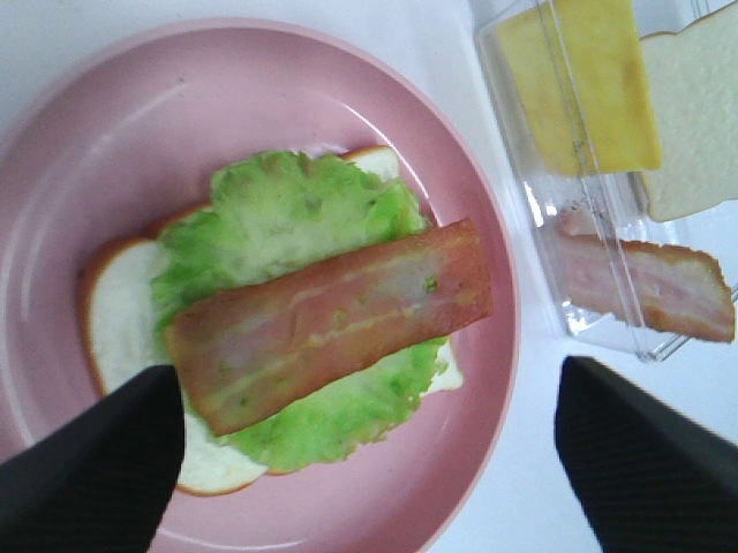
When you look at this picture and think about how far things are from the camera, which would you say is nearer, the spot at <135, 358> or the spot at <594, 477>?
It's the spot at <594, 477>.
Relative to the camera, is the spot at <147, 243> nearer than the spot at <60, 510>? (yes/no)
no
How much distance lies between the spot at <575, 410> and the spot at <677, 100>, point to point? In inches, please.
Best guess: 10.6 inches.
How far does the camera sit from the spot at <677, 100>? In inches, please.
Estimated at 12.5 inches.
